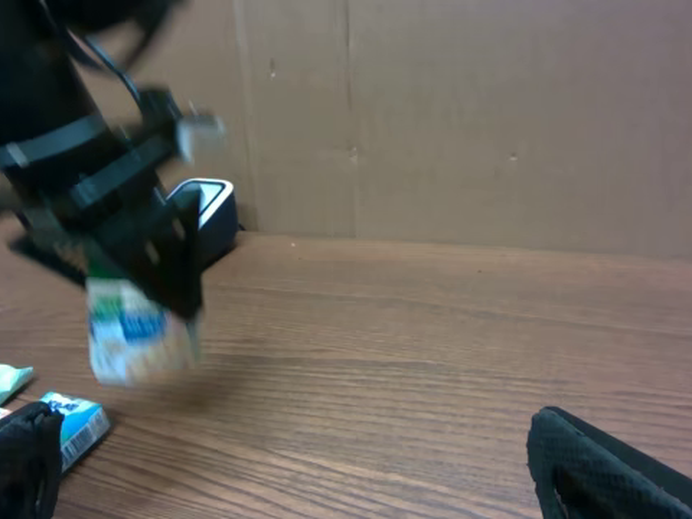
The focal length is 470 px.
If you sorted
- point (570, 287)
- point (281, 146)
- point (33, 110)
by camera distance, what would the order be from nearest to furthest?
point (33, 110)
point (570, 287)
point (281, 146)

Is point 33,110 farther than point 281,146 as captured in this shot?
No

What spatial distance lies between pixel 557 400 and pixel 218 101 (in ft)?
1.75

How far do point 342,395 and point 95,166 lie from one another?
0.25 m

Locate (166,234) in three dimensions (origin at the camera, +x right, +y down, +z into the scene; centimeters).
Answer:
(-9.5, -1.3, 23.9)

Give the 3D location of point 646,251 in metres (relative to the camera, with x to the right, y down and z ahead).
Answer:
(0.350, -0.009, 0.575)

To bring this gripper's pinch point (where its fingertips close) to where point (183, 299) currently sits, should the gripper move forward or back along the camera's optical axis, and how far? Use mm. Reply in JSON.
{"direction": "forward", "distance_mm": 167}

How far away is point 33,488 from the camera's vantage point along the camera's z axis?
75 mm

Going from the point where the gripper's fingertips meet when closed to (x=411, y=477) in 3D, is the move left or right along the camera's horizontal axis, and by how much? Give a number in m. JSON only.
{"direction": "right", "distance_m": 0.049}

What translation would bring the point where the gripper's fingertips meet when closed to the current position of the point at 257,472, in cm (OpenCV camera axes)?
(-5.1, 10.7, 21.1)

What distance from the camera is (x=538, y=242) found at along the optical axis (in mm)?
602

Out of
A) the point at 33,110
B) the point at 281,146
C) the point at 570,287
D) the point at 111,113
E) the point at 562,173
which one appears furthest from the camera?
the point at 111,113

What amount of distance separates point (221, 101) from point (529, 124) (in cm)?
39.1

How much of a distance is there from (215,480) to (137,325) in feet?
0.39

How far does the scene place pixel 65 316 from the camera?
0.49 m

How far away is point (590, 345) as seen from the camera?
0.42m

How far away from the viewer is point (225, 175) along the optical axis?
2.198 feet

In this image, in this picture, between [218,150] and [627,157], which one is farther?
[218,150]

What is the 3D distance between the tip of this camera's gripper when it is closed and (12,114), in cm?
19.9

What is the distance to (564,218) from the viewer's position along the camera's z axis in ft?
1.91

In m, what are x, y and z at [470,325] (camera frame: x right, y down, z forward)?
(0.117, 0.062, 0.455)

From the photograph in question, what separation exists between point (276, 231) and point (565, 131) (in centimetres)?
39.2

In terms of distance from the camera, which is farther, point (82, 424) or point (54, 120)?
point (82, 424)

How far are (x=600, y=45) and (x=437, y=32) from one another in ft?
0.54

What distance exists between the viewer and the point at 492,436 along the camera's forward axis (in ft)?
1.09

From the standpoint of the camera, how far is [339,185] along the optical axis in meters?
0.63

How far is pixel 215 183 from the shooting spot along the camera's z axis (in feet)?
2.00
